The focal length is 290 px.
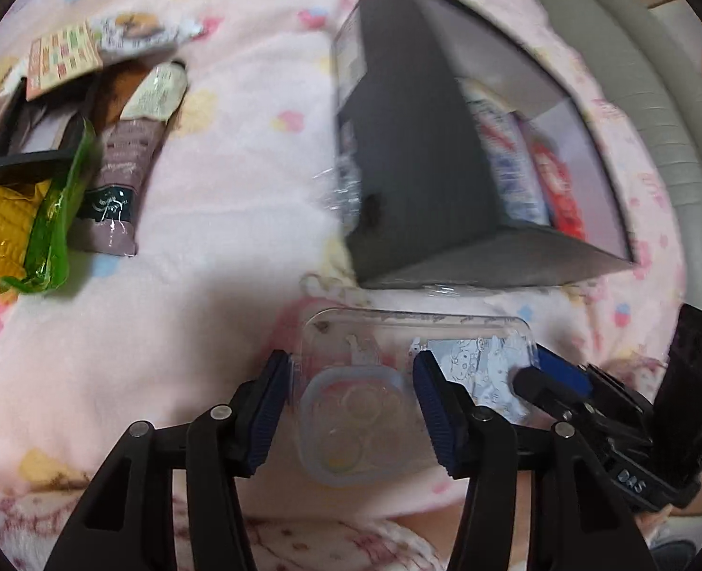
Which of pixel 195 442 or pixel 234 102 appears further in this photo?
pixel 234 102

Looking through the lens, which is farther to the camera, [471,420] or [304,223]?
[304,223]

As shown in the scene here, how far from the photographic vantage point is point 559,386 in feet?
0.41

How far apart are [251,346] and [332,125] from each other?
0.15 metres

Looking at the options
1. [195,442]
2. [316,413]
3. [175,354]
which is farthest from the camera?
[316,413]

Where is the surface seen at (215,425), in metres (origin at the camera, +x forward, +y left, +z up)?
(0.070, 0.039, -0.040)

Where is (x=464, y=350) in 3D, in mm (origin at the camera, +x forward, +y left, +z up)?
(152, -64, -36)

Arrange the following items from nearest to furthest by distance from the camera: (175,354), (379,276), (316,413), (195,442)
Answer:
(195,442) < (175,354) < (316,413) < (379,276)

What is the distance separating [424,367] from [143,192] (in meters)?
0.15

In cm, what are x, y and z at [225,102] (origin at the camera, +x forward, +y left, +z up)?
(14.6, 8.0, 11.7)

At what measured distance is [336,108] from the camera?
18.2cm

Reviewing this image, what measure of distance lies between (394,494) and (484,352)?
9.8 cm

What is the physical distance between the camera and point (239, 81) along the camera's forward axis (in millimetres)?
152

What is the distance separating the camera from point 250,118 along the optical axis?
151 millimetres

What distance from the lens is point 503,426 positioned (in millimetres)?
70

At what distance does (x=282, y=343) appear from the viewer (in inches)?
5.00

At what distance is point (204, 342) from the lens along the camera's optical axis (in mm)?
108

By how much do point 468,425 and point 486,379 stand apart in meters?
0.09

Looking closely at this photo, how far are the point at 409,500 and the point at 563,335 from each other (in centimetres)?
23.8

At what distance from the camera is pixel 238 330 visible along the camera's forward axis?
0.392 ft

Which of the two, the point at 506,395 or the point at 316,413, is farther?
the point at 506,395

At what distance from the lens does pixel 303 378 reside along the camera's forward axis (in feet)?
0.41

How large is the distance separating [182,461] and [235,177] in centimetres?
13.7
